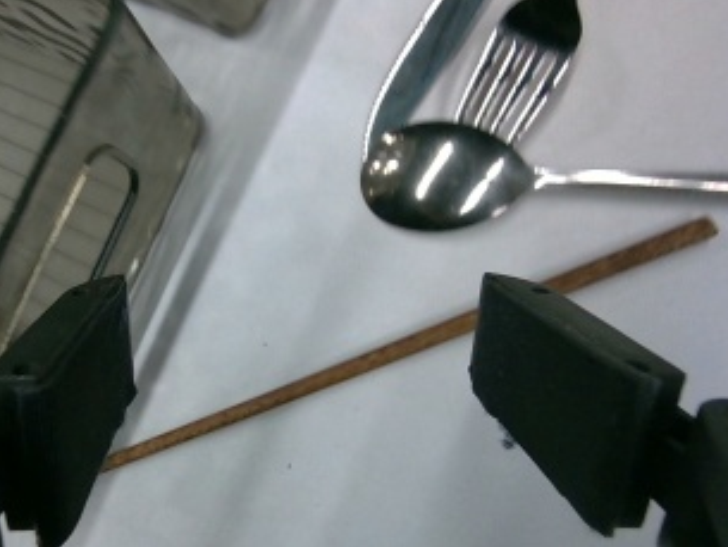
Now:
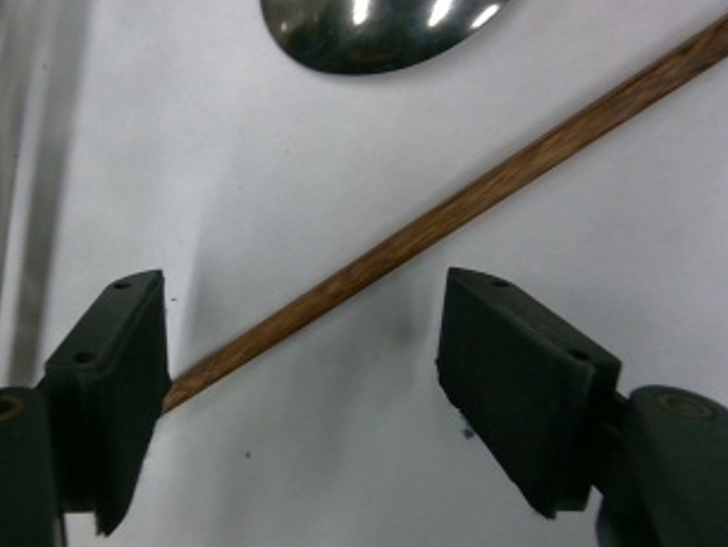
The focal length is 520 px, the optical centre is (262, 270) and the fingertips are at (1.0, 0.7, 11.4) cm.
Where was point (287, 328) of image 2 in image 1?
[339, 377]
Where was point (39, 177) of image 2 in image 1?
[199, 249]
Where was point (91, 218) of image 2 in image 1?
[225, 280]
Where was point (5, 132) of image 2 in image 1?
[187, 218]
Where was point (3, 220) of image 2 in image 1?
[168, 270]
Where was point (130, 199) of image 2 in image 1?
[253, 274]
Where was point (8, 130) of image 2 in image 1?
[188, 217]
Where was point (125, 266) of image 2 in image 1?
[237, 316]
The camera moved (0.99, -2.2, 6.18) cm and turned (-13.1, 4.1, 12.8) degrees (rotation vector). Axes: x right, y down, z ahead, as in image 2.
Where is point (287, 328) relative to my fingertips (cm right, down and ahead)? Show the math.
In image 1: (339, 377)
Lens distortion: small
Without the rotation = (339, 377) rotated by (13.1, -4.1, -12.8) degrees = (309, 242)
Shift in y = 242 - 328 = -86 px
Pixels from centre = 242 - 270 = -28 px
Depth = (focal length · move down - pixels from centre · move ahead) / shift = (520 · (-2.2) - (-28) · 6.18) / (-86) = (-1144 - (-173.04)) / (-86) = -970.96 / (-86) = 11.3 cm
Right of the camera = (x - centre x) · depth / focal length = (287 - 262) · 11.3 / 520 = 0.5 cm
Down from the camera = (y - centre y) · depth / focal length = (328 - 270) · 11.3 / 520 = 1.3 cm
From the fingertips = (right, down, depth) - fingertips = (0.5, 1.3, 11.3) - (1.0, 0.7, 11.4) = (-0.5, 0.6, -0.1) cm
If I closed now, would that point be between the fingertips? yes
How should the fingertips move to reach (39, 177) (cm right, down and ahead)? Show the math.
In image 1: (199, 249)
Lens distortion: small
Without the rotation = (199, 249) rotated by (13.1, -4.1, -12.8) degrees = (141, 146)
Shift in x = 141 - 39 = 102 px
Pixels from centre = 141 - 262 = -121 px
Depth = (focal length · move right - pixels from centre · move ahead) / shift = (520 · 0.99 - (-121) · 6.18) / 102 = (514.8 - (-747.78)) / 102 = 1262.58 / 102 = 12.4 cm
Right of the camera = (x - centre x) · depth / focal length = (39 - 262) · 12.4 / 520 = -5.3 cm
Down from the camera = (y - centre y) · depth / focal length = (177 - 270) · 12.4 / 520 = -2.2 cm
From the fingertips = (right, down, depth) - fingertips = (-5.3, -2.2, 12.4) - (1.0, 0.7, 11.4) = (-6.3, -2.9, 1.0) cm
If I closed now, would that point be between the fingertips? no
